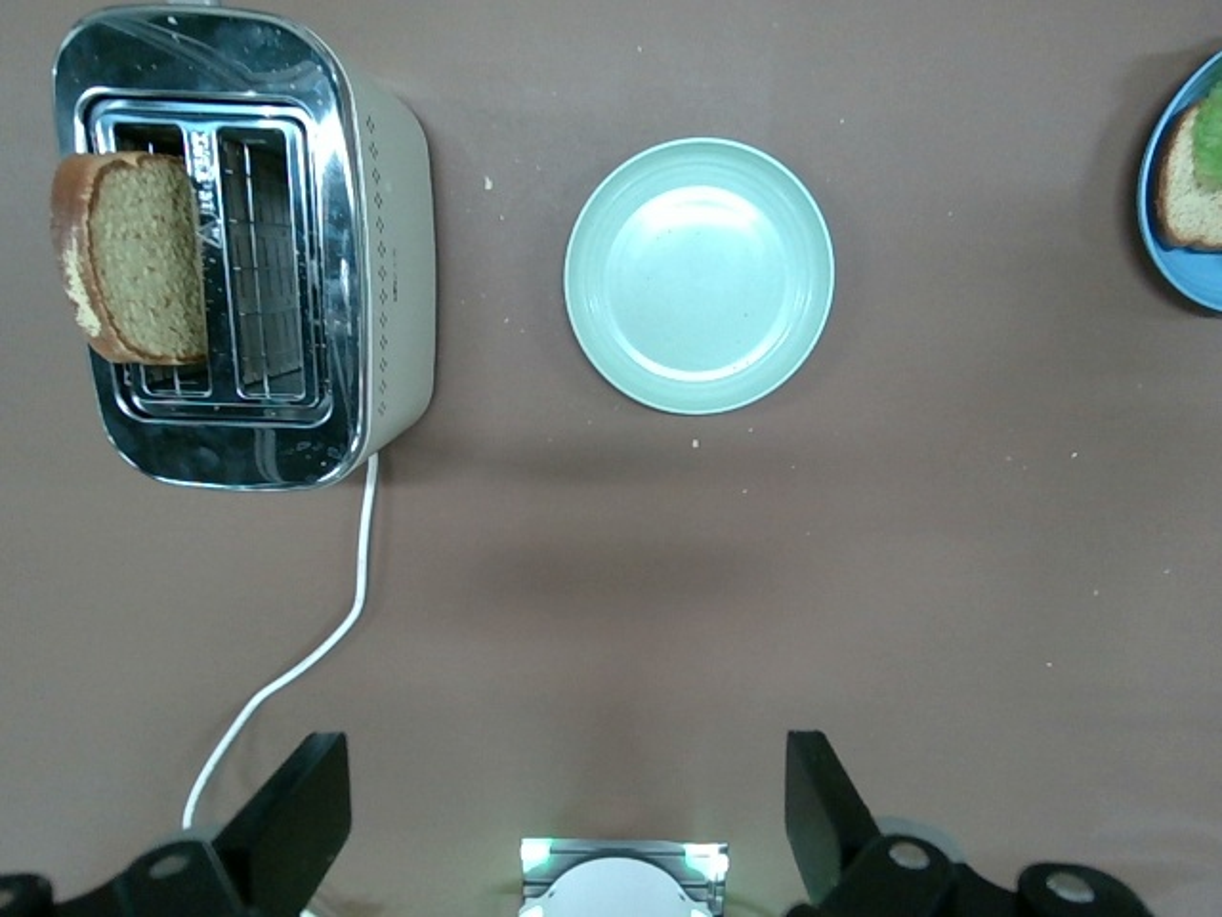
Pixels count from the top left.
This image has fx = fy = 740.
Find the true width of the pale mint-green plate. Round it.
20 cm

For this image, determine the depth of the bread slice seen at <125, 211>. Round it.
36 cm

Is the toaster nearer to the camera than the pale mint-green plate, or the other way round?
the toaster

